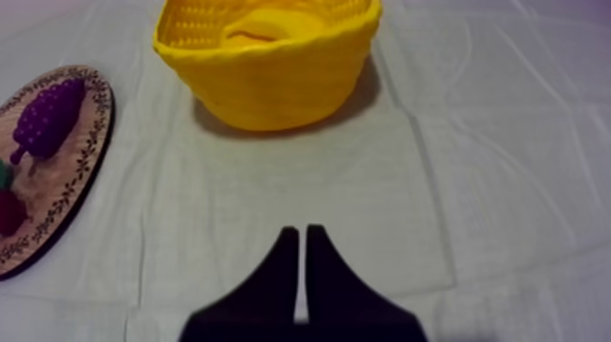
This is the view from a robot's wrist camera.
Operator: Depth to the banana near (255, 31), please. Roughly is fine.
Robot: 16 inches
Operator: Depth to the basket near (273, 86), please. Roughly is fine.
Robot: 10 inches
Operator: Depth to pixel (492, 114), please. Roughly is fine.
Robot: 12 inches
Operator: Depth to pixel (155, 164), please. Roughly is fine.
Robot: 12 inches
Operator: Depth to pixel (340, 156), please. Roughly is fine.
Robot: 12 inches
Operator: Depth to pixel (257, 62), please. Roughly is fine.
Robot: 9 inches
